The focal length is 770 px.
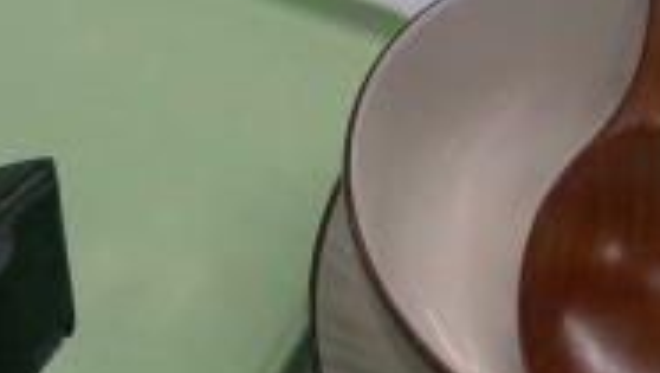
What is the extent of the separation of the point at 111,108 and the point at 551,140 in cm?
13.6

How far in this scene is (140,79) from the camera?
0.250m

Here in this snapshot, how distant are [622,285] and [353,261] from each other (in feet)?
0.196

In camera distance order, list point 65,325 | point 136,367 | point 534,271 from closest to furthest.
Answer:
point 65,325, point 534,271, point 136,367

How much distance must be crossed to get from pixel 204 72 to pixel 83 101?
38 mm

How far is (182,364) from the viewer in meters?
0.193

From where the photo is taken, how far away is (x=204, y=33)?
0.260 metres

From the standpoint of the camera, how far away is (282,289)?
0.663 feet

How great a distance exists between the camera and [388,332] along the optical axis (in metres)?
0.128

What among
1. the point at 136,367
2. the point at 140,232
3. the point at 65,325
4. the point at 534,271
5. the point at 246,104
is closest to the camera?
the point at 65,325

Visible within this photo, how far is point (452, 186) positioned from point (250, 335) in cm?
6.3

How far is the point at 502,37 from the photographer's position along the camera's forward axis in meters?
0.172

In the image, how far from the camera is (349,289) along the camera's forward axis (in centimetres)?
17.5

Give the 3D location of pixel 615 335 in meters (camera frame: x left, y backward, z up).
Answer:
(-0.057, -0.151, -0.029)

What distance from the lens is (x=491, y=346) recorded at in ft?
0.546

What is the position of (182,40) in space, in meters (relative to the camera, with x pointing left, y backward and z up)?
(0.049, -0.259, 0.049)

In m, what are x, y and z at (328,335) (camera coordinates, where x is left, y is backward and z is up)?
(0.000, -0.166, -0.031)

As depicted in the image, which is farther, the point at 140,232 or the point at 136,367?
the point at 140,232

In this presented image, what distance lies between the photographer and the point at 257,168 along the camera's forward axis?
0.741 ft

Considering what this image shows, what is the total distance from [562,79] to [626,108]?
0.024 meters

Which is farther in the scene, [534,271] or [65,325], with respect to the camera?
[534,271]

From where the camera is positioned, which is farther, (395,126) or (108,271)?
(108,271)

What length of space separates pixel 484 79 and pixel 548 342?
60 millimetres
